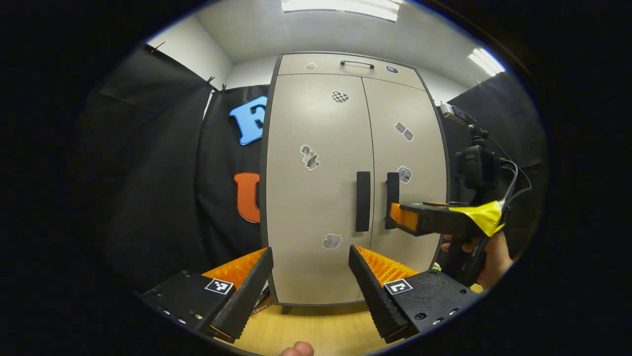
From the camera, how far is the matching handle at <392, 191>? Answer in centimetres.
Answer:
about 30.7 centimetres
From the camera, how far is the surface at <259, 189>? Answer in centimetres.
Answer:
about 33.3 centimetres
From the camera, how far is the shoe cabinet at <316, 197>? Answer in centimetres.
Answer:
about 33.8 centimetres
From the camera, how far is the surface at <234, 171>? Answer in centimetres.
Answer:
about 77.2 centimetres
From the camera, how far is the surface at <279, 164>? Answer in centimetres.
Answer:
about 33.7 centimetres
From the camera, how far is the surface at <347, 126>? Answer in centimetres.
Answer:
about 34.4 centimetres
